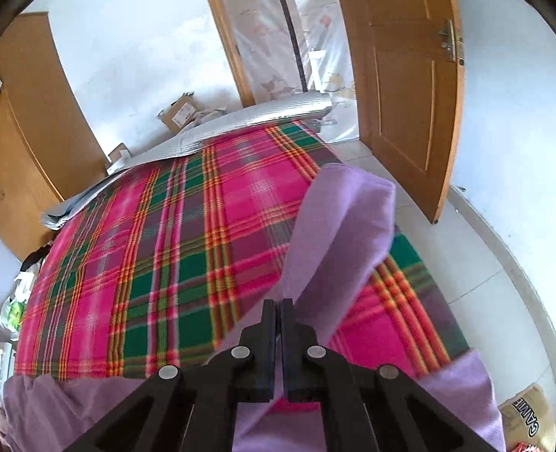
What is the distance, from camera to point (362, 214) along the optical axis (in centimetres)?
22.7

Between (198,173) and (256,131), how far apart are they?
16.7cm

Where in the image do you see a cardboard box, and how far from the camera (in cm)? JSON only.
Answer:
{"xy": [178, 111], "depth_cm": 104.9}

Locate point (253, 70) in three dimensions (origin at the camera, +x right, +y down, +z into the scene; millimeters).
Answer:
(-168, -1070, 1335)

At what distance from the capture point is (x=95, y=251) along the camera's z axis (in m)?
0.32

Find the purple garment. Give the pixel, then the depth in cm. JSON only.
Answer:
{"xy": [340, 236], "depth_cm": 21.1}

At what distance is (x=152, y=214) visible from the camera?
34.2 centimetres

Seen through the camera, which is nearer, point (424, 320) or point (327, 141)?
point (424, 320)

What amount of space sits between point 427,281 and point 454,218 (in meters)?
1.21

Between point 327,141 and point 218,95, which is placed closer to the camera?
point 218,95

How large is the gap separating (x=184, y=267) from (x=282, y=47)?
1646 millimetres

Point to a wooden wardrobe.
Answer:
(23, 149)

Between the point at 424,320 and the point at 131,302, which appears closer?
the point at 424,320

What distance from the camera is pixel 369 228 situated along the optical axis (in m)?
0.21

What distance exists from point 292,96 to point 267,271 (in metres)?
0.44

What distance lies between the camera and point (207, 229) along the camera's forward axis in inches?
10.86

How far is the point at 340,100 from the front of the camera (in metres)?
1.61

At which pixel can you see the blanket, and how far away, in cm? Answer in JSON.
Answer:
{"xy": [148, 263], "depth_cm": 26.2}

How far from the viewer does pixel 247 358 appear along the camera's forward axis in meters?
0.07

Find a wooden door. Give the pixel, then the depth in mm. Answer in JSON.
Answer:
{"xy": [405, 92], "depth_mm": 915}

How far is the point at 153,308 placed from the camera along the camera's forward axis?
209 mm

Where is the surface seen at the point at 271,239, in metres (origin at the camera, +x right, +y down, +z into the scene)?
(-0.006, 0.013, 0.239)

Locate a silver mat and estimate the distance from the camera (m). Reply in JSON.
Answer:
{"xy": [262, 118], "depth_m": 0.476}
